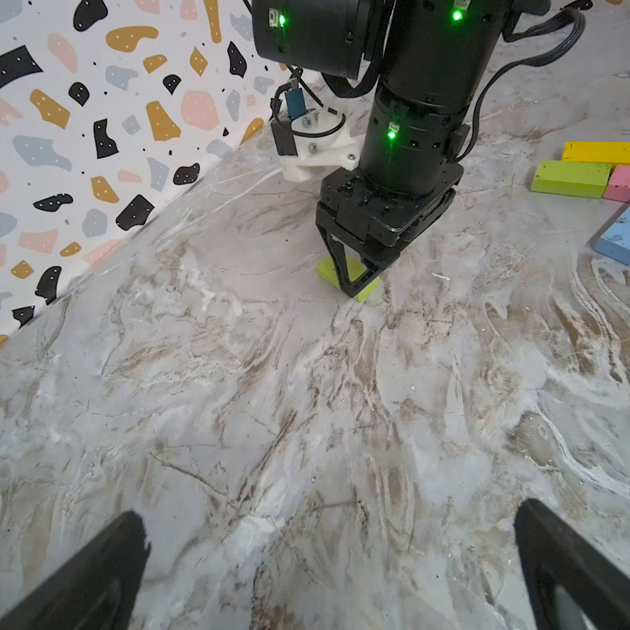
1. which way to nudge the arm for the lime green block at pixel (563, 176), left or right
I'd say right.
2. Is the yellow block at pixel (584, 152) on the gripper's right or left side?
Should be right.
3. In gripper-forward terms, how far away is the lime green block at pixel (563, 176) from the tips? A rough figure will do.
Approximately 0.31 m.
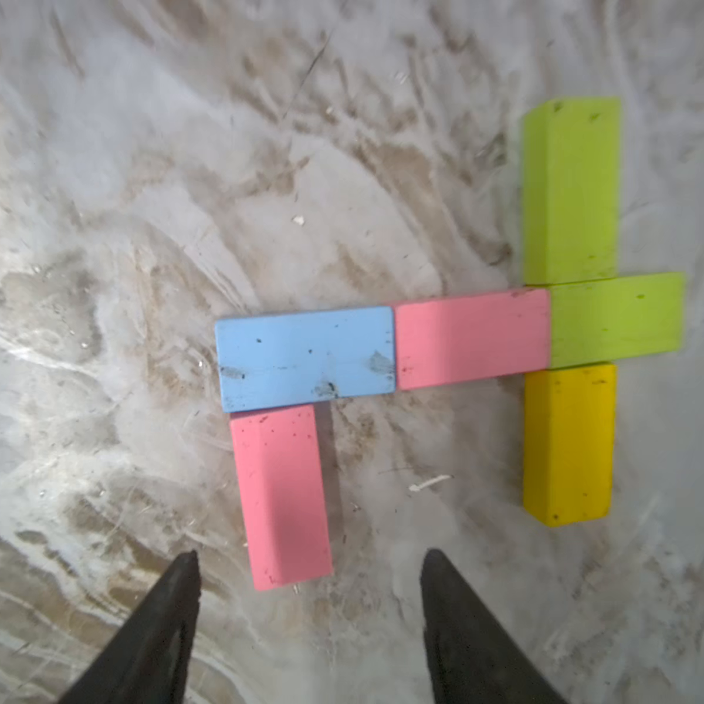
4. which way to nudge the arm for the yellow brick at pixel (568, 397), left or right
I'd say right.
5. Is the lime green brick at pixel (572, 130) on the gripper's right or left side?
Should be right.
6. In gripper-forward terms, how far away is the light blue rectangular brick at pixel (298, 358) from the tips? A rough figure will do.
Approximately 0.06 m.
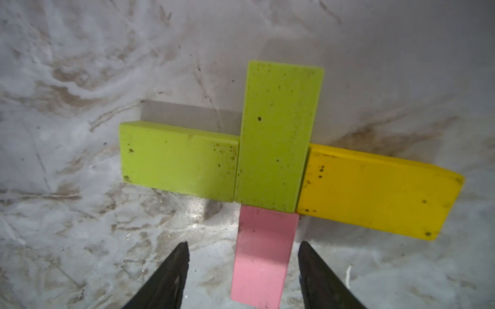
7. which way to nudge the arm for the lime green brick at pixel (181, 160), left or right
I'd say left.
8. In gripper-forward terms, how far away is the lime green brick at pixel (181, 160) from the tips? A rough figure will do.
Approximately 0.01 m.
